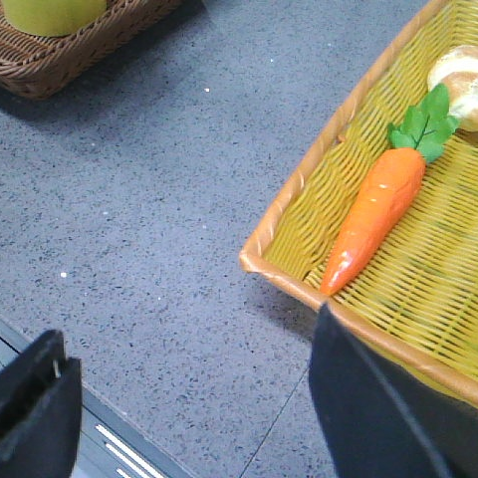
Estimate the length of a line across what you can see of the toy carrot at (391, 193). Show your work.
Real size ≈ 3.7 cm
Endpoints: (365, 177), (409, 204)
Size in pixels = √((409 - 365)² + (204 - 177)²) = 52 px
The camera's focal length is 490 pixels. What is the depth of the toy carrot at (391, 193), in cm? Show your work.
Depth = focal length × real size / size in pixels = 490 × 3.7 / 52 = 34.9 cm
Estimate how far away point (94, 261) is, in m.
0.366
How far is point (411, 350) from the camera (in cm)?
26.1
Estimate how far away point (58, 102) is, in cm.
47.1
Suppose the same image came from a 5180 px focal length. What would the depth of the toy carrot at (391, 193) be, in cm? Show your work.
Depth = focal length × real size / size in pixels = 5180 × 3.7 / 52 = 368.6 cm
